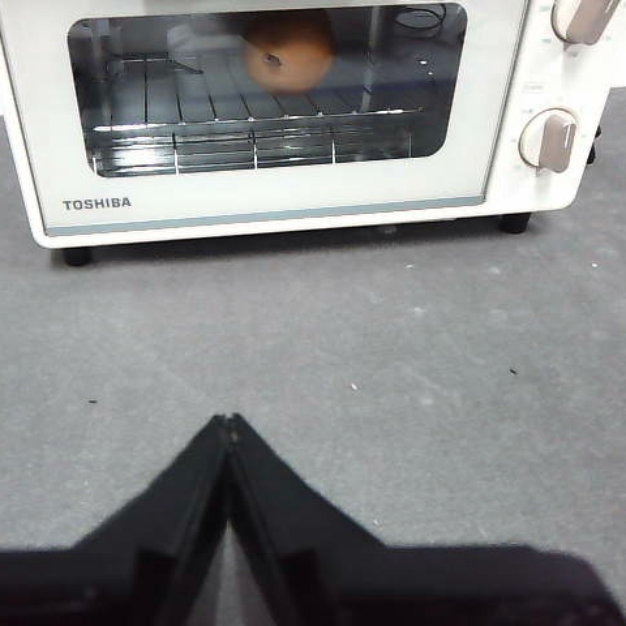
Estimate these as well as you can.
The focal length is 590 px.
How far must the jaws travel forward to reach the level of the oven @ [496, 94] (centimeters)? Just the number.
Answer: 27.8
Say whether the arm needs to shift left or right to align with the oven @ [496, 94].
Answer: right
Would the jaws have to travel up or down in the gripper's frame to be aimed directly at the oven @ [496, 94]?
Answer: up
